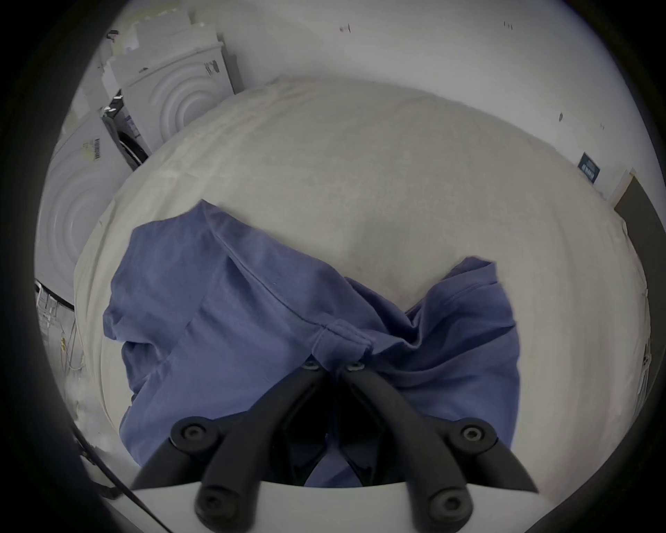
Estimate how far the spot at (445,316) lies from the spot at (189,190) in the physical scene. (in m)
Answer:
0.331 m
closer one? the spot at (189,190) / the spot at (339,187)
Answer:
the spot at (339,187)
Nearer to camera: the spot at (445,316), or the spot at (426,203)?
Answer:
the spot at (445,316)
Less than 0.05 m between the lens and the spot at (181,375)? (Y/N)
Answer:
N
